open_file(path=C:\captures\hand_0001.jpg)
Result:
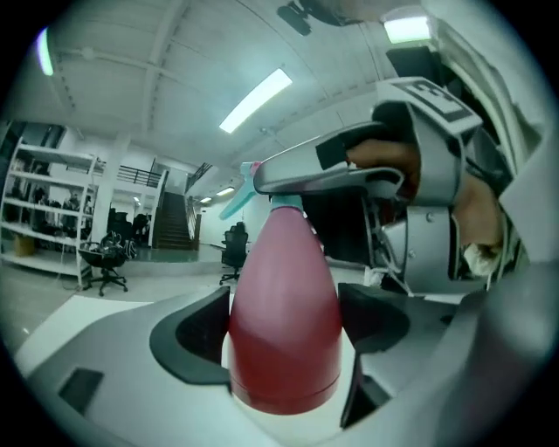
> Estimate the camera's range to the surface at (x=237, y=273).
approx. 2.37 metres
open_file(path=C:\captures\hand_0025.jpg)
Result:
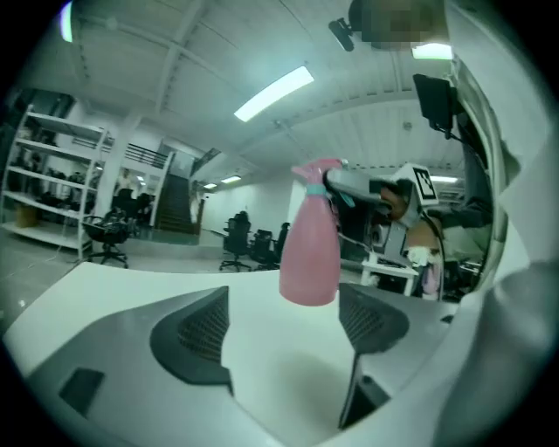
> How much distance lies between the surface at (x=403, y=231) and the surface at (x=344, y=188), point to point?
approx. 0.11 metres
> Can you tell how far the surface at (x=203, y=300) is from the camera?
approx. 0.06 metres
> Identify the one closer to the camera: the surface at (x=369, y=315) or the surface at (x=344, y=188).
the surface at (x=369, y=315)
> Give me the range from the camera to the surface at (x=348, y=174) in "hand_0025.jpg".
approx. 0.16 metres
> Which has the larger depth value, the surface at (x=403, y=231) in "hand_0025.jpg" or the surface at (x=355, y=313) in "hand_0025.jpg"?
the surface at (x=403, y=231) in "hand_0025.jpg"
